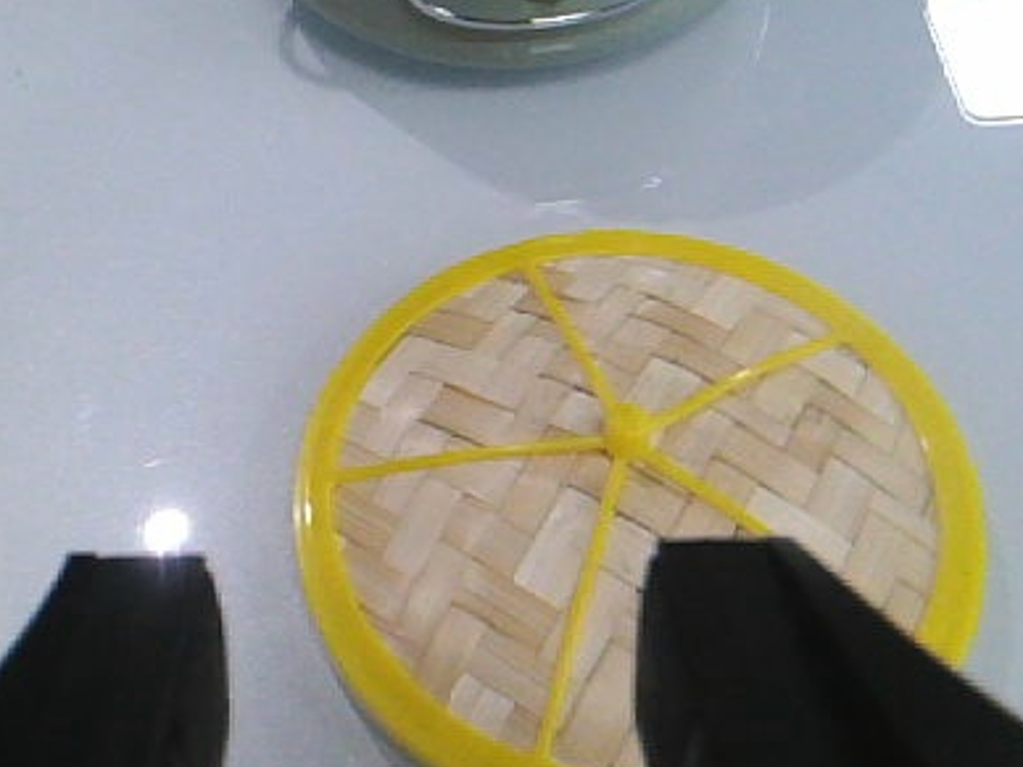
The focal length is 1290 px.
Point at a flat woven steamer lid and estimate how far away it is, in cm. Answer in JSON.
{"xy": [644, 517], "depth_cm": 39.9}
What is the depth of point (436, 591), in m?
0.401
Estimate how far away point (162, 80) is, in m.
0.603
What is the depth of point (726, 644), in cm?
9.7
